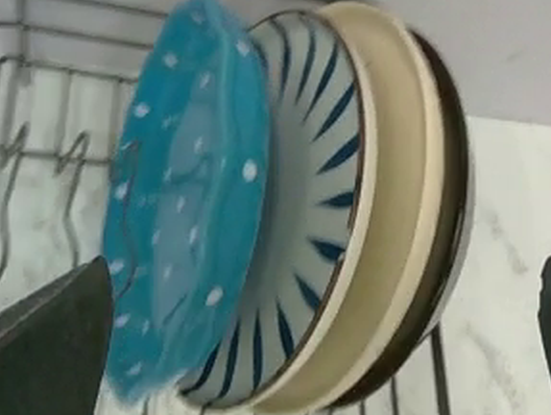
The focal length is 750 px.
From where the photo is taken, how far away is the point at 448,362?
0.50 meters

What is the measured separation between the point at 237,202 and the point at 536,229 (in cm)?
35.2

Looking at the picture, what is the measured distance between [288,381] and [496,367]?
240mm

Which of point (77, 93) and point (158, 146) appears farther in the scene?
point (77, 93)

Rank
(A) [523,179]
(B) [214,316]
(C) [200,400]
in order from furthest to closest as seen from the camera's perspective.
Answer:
1. (A) [523,179]
2. (C) [200,400]
3. (B) [214,316]

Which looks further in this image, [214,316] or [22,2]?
[22,2]

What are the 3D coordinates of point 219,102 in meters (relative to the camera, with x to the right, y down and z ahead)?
(-0.022, -0.042, 0.302)

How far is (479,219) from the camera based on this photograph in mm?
554

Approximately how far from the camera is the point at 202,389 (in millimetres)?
381

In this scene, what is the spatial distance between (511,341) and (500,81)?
19.1cm

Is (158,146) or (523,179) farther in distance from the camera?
(523,179)

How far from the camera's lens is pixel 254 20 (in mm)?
465

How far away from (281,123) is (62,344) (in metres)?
0.27

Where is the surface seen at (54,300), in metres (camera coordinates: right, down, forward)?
(-0.035, 0.015, 0.125)

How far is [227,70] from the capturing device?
0.995 feet

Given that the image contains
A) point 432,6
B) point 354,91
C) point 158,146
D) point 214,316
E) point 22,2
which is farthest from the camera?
point 432,6

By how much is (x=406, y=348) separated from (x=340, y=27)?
15.0 cm

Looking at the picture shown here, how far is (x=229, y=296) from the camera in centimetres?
30.0

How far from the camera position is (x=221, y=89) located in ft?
0.99

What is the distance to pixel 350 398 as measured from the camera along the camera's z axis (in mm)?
337

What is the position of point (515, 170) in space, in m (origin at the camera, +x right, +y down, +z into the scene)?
(0.192, -0.030, 0.586)

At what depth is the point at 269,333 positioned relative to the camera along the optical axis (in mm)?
349

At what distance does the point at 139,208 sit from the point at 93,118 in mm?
109
